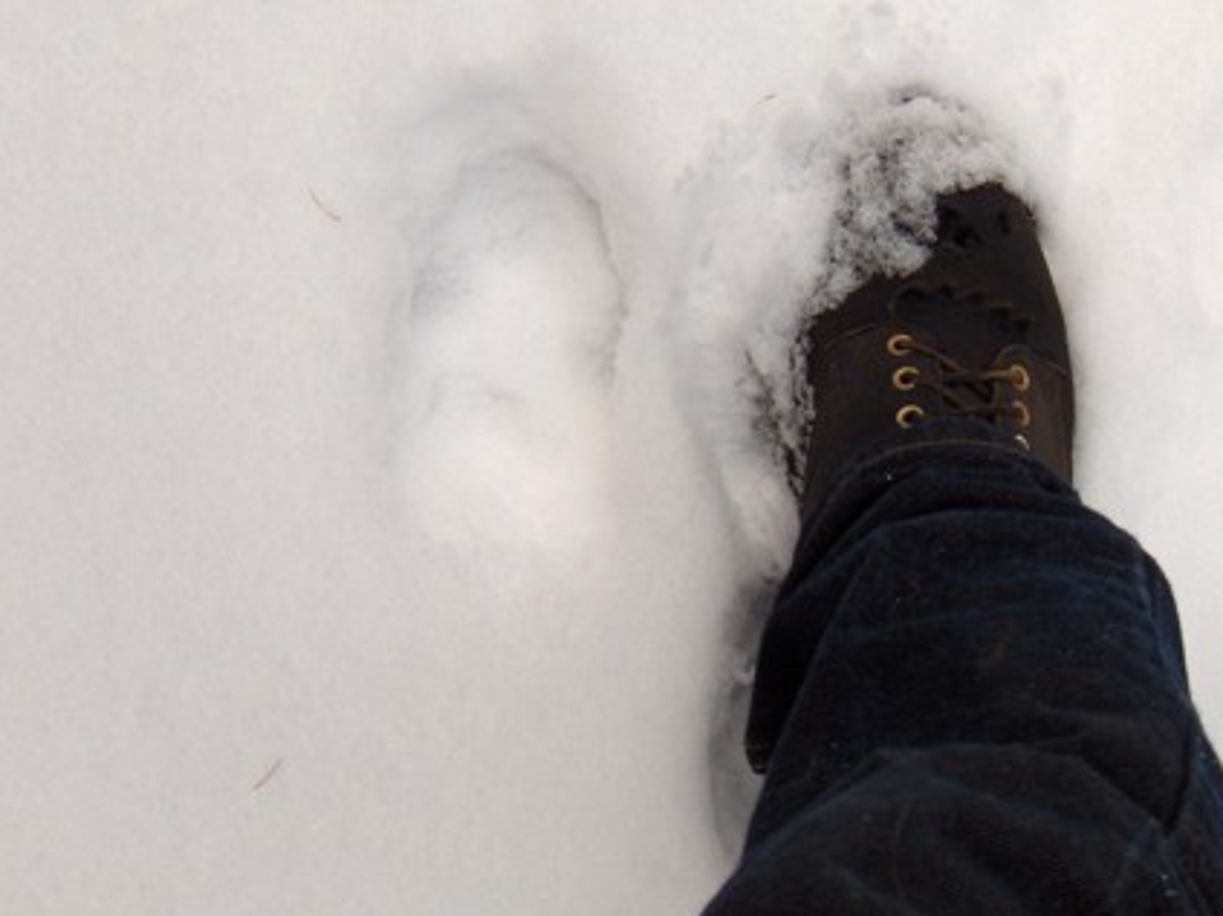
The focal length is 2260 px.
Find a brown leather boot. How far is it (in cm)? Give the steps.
Position in the image: (946, 348)
Opposite edges: (799, 478), (1045, 267)
Size in the image = √((1045 − 799)² + (478 − 267)²) = 324 px
Real size ≈ 13.5 cm
Distance = focal length × real size / size in the image = 2260 × 13.5 / 324 = 94.2 cm
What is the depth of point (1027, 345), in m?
0.934
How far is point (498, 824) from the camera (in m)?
0.909
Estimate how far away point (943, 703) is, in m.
0.766
